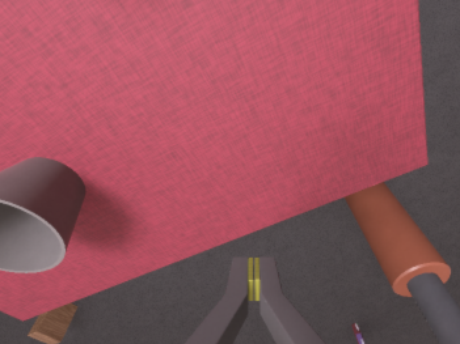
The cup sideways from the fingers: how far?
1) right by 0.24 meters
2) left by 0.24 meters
2
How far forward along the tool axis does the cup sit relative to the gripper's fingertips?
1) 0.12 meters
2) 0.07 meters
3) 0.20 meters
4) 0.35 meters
1
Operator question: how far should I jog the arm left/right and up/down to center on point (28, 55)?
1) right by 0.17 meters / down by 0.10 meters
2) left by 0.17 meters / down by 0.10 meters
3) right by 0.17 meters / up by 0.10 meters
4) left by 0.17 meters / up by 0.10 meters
4
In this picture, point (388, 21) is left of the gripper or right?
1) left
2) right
2
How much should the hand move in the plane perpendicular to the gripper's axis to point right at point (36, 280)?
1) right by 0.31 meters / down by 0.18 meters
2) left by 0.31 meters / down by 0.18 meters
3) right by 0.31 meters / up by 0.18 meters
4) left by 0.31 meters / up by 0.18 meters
2
